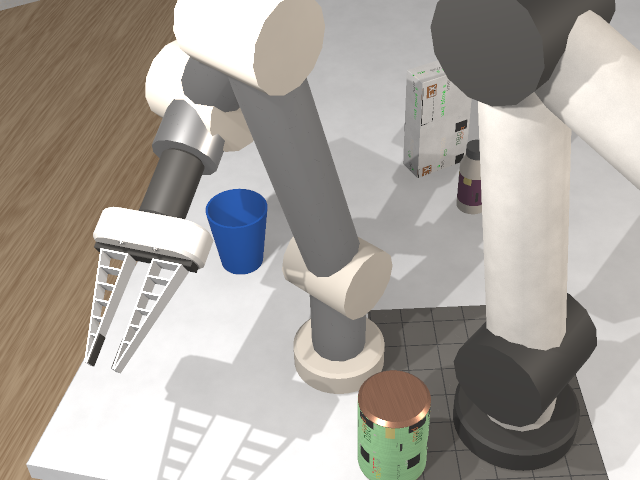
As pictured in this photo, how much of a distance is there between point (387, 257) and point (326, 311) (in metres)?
0.09

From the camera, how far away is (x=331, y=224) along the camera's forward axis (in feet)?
3.00

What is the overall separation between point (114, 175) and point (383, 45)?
135.1 cm

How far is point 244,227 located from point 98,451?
0.32 m

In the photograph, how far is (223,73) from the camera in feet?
2.51

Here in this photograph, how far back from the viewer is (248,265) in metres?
1.23

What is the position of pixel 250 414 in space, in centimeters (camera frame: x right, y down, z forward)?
(-7.9, 19.9, 106.9)

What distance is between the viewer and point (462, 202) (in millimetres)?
1317

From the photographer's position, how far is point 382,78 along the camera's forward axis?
1597 mm

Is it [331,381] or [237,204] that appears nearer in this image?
[331,381]

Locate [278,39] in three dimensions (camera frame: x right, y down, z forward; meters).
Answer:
(-0.031, -0.152, 0.710)

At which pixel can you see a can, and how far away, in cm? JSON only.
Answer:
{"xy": [393, 426], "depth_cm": 91.9}

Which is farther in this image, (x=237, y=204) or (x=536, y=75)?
(x=237, y=204)

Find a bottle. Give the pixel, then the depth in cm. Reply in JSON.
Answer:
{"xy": [470, 180], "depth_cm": 128.5}

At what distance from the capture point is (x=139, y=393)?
3.597ft

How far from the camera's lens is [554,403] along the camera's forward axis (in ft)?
3.30

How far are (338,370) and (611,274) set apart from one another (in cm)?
40.6

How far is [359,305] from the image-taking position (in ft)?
3.29

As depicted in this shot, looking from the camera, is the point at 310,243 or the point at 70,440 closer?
the point at 310,243
